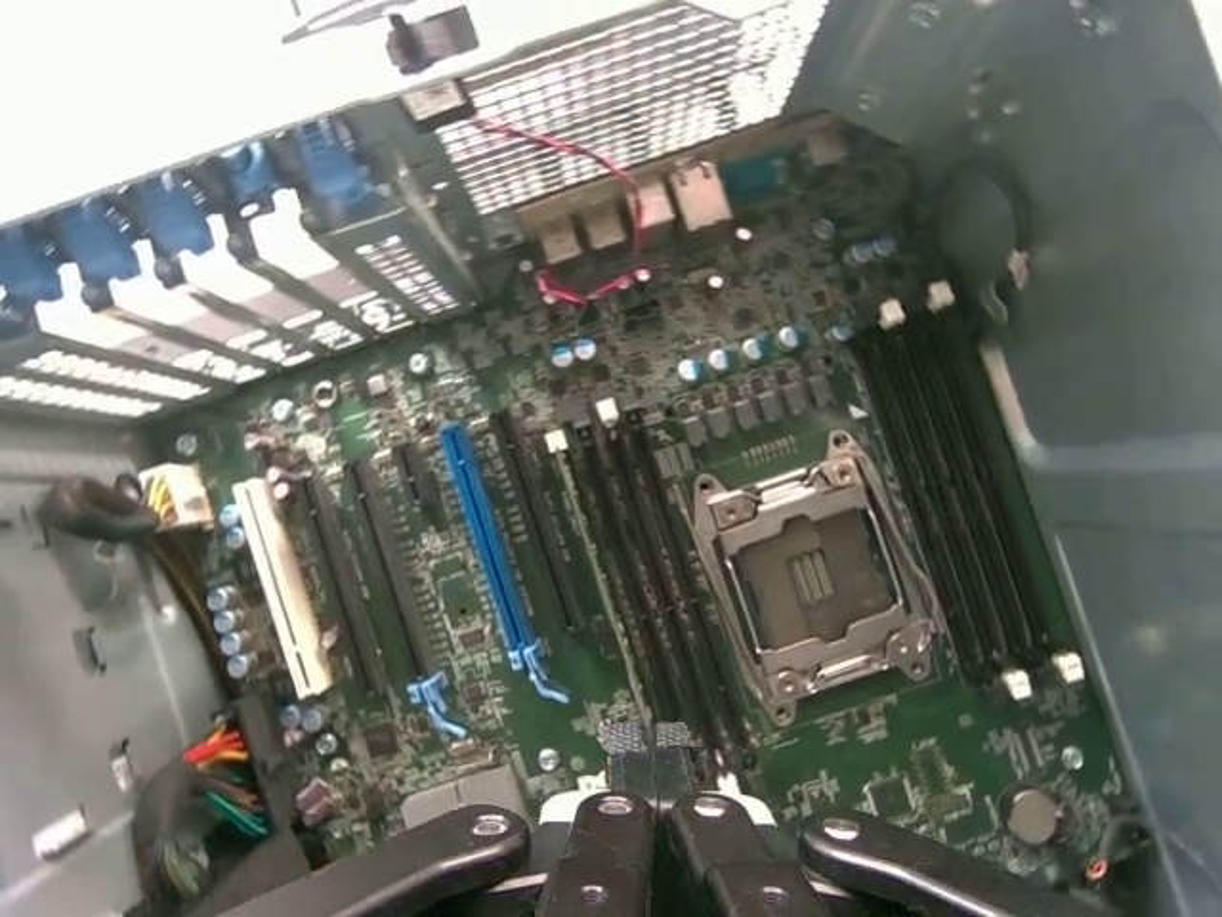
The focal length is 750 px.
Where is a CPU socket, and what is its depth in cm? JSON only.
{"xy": [825, 593], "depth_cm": 29.7}
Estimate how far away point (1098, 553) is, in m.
0.268
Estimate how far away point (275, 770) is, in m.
0.285
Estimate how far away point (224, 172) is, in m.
0.187
